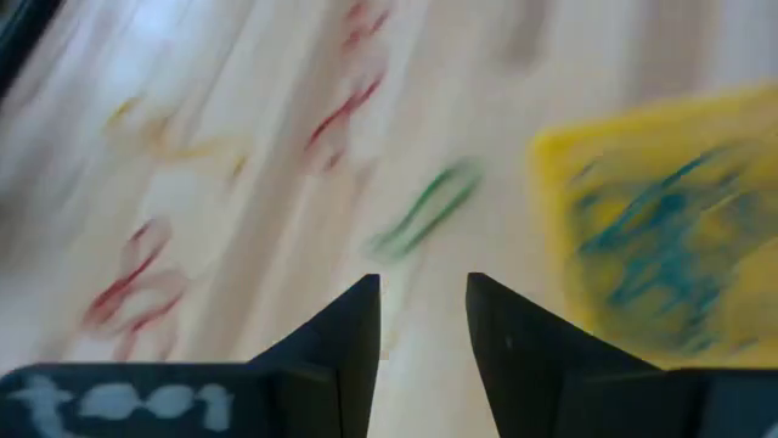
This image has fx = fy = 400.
I need to center on the bin at (x=657, y=231). Shift left or right?
Right
What is the depth gap between the gripper fingertips and the bin at (x=657, y=231), along the approach direction only?
3.5 inches
